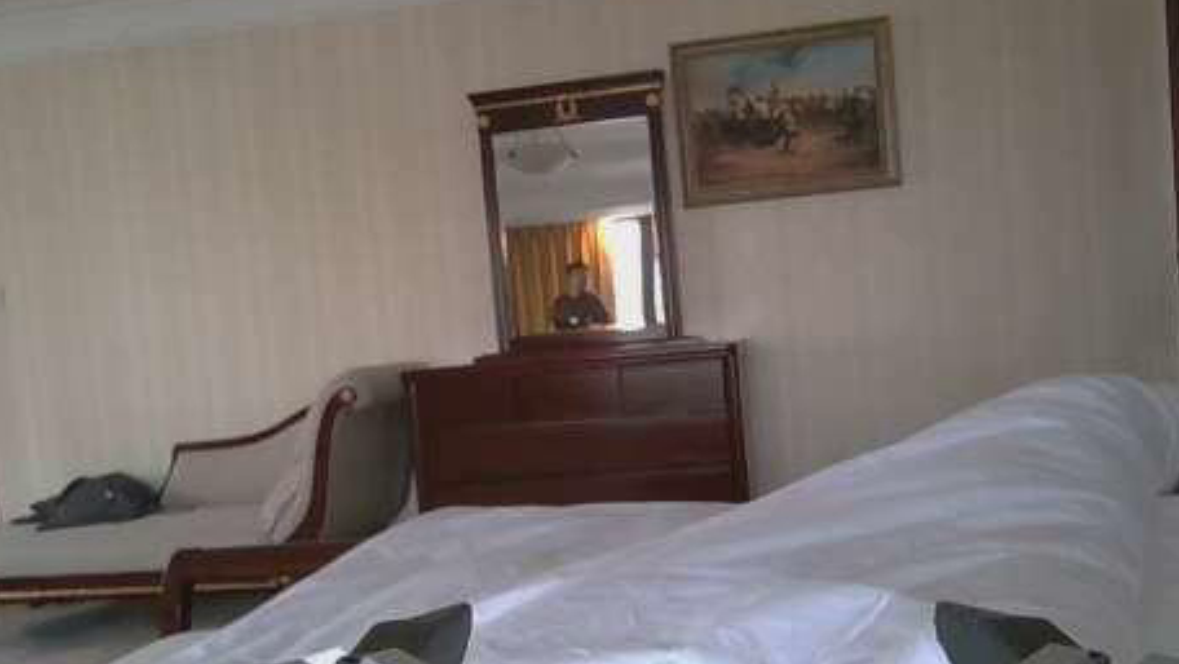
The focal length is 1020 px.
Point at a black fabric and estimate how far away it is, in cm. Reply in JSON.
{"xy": [96, 499], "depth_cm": 389.2}
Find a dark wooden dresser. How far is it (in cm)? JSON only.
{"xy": [603, 422], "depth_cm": 343.2}
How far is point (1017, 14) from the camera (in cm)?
358.4
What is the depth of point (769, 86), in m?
3.719
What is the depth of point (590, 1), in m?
3.795
